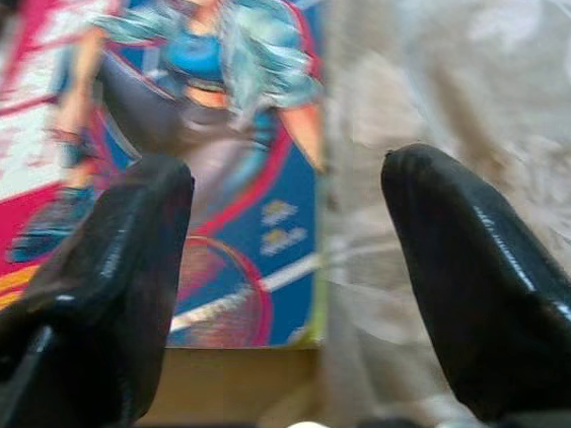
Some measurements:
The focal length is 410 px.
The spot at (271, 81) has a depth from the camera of 17.5 centimeters.
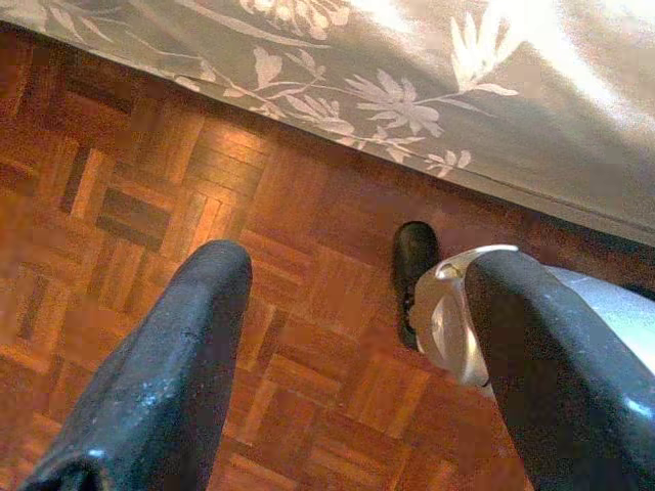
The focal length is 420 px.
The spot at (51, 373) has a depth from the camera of 77.5 centimeters.
